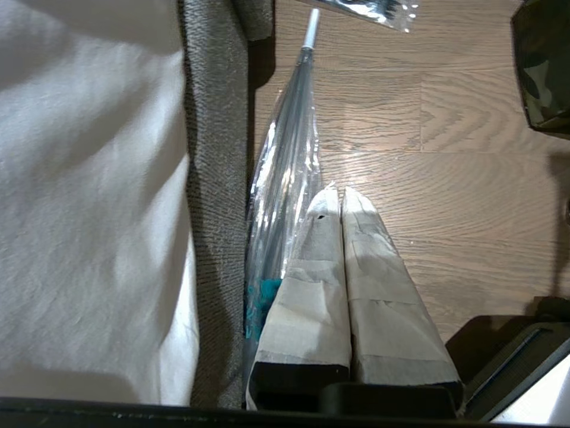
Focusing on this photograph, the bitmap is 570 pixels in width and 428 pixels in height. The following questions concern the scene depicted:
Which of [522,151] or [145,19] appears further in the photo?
[522,151]

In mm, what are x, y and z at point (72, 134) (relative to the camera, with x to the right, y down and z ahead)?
(-91, -34, 171)

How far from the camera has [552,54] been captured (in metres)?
0.502

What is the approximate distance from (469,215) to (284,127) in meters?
0.310

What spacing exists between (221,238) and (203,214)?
0.055 meters

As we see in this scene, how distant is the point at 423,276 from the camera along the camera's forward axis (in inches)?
22.74

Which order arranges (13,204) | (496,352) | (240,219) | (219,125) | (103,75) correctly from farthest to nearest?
1. (496,352)
2. (240,219)
3. (219,125)
4. (103,75)
5. (13,204)

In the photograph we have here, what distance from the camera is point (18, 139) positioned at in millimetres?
145

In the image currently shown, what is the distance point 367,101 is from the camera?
60.6 cm

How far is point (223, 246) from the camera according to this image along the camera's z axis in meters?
0.377

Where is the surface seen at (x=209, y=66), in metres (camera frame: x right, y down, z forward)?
(-0.063, -0.123, 0.331)

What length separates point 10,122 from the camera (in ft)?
0.465

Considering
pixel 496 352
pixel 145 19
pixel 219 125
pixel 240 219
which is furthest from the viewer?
pixel 496 352

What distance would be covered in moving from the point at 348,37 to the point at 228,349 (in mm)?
497

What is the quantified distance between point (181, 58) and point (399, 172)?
0.404 metres

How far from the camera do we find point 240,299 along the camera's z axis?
1.486ft

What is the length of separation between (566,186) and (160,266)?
1.984ft

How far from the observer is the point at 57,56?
164mm

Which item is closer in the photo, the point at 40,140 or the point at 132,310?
the point at 40,140

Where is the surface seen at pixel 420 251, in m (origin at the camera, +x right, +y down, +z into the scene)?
(0.206, 0.057, 0.580)

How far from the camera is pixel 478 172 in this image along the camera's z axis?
0.580 meters

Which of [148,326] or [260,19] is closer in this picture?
[148,326]

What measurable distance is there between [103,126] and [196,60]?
0.474 ft
